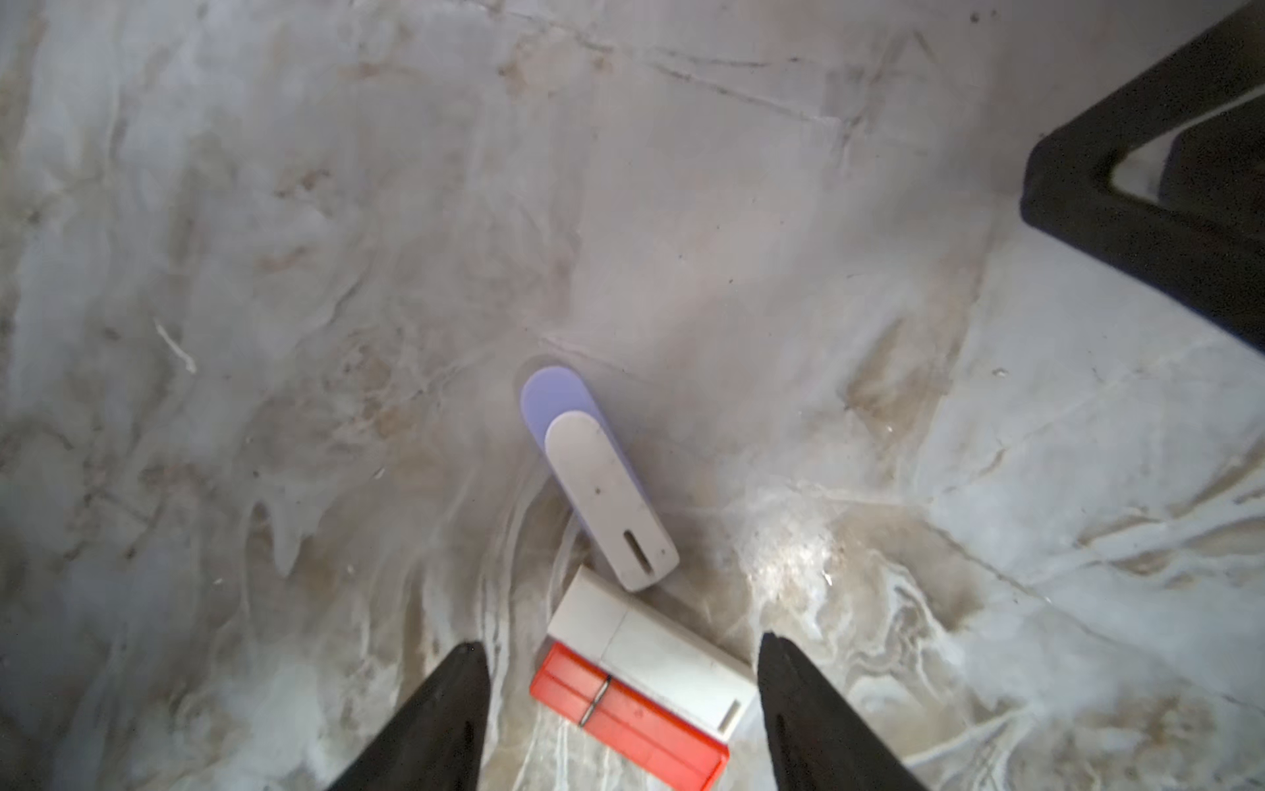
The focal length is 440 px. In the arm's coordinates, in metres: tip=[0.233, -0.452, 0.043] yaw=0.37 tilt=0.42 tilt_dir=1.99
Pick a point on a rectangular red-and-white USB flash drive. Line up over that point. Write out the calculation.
Rectangular red-and-white USB flash drive: pixel (636, 677)
Spot straight below the gripper: (628, 615)
Error right in the picture ≈ 0.002 m
Error up in the picture ≈ -0.015 m
Picture right, in the arm's axes = (cos(yaw), sin(yaw)) = (cos(0.37), sin(0.37)) = (0.932, 0.362)
Picture up, in the arm's axes = (-sin(yaw), cos(yaw)) = (-0.362, 0.932)
Move = error right × picture right + error up × picture up = 0.002 × (0.932, 0.362) + (-0.015) × (-0.362, 0.932) = (0.007, -0.013) m
New position = tip + move = (0.233, -0.452) + (0.007, -0.013) = (0.240, -0.465) m
Distance to move = √(0.007² + (-0.013)²) = 0.015 m
Already lined up (within 0.02 m)? 0.015 < 0.02, so yes
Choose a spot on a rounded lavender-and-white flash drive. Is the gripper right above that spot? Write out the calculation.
Rounded lavender-and-white flash drive: pixel (595, 480)
Spot straight below the gripper: (628, 615)
Error right in the picture ≈ -0.008 m
Error up in the picture ≈ 0.031 m
Picture right, in the arm's axes = (cos(yaw), sin(yaw)) = (cos(0.37), sin(0.37)) = (0.932, 0.362)
Picture up, in the arm's axes = (-sin(yaw), cos(yaw)) = (-0.362, 0.932)
Move = error right × picture right + error up × picture up = -0.008 × (0.932, 0.362) + 0.031 × (-0.362, 0.932) = (-0.019, 0.026) m
New position = tip + move = (0.233, -0.452) + (-0.019, 0.026) = (0.214, -0.426) m
Distance to move = √((-0.019)² + 0.026²) = 0.032 m
Lined up (within 0.02 m)? 0.032 ≥ 0.02, so no
